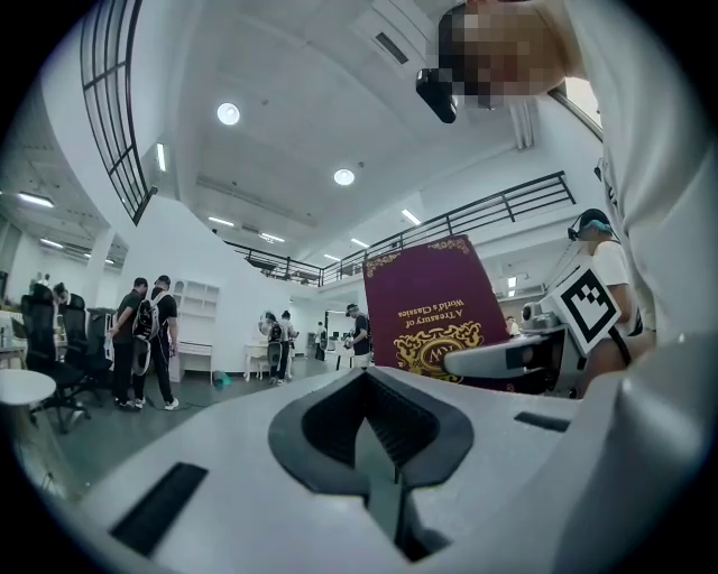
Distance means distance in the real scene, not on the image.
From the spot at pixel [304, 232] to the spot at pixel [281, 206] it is 72.9 inches.
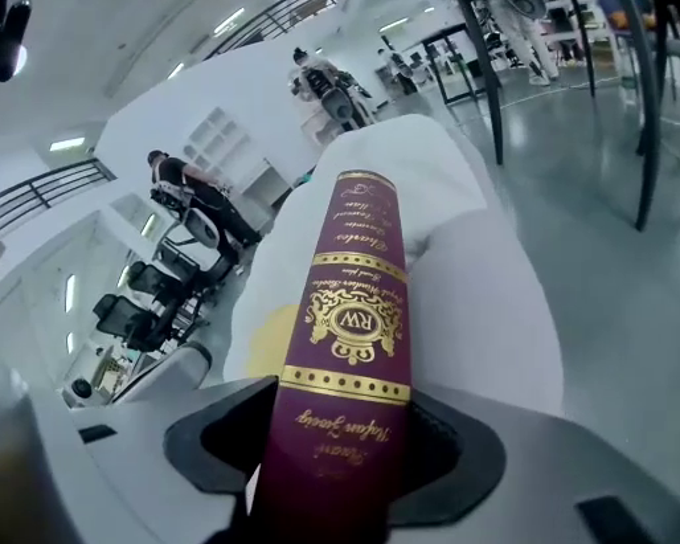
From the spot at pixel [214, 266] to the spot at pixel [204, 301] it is 20.3 inches.
